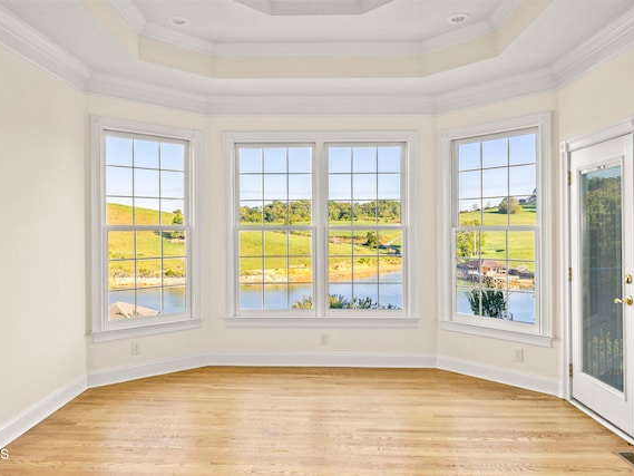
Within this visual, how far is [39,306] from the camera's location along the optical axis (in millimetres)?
3644

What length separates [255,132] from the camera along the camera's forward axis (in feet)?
16.8

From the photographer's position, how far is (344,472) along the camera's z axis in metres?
2.91

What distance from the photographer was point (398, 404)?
160 inches

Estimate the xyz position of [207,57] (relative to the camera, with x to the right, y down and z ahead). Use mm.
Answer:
(-965, -1594, 4485)

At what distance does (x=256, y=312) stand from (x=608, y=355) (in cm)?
310

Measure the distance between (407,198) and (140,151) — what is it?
2.62 metres

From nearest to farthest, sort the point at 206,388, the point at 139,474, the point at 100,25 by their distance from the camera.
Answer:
the point at 139,474, the point at 100,25, the point at 206,388

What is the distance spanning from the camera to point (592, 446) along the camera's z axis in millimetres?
3299

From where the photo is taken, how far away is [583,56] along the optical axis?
12.6ft

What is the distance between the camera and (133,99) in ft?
15.1

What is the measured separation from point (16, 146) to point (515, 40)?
357cm

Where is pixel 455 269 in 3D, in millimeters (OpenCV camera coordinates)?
(1360, 307, 5057)

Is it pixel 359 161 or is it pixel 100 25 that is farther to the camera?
pixel 359 161

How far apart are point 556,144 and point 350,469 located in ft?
10.3

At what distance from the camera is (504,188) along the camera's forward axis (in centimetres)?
472

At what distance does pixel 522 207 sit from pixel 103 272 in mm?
3777

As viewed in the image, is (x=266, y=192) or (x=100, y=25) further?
(x=266, y=192)

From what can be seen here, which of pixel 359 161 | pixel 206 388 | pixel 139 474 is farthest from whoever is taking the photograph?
pixel 359 161

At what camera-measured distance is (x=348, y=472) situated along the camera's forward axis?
9.56 ft

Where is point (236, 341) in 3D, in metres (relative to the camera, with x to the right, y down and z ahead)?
(-0.82, 1.06, 5.19)

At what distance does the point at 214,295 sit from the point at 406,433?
2462 millimetres

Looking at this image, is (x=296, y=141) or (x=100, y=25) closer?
(x=100, y=25)
